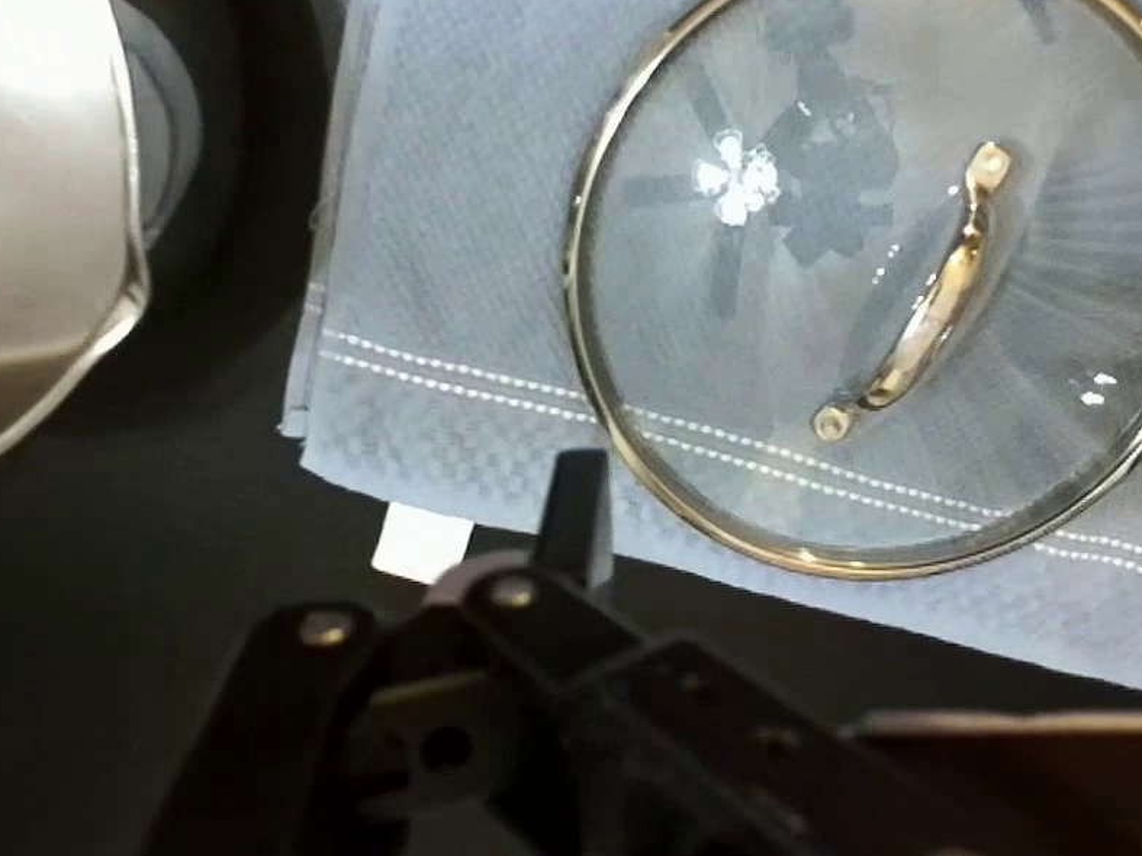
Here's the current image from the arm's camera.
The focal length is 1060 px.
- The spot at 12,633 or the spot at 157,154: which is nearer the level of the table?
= spot at 12,633
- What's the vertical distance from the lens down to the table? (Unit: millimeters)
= 410
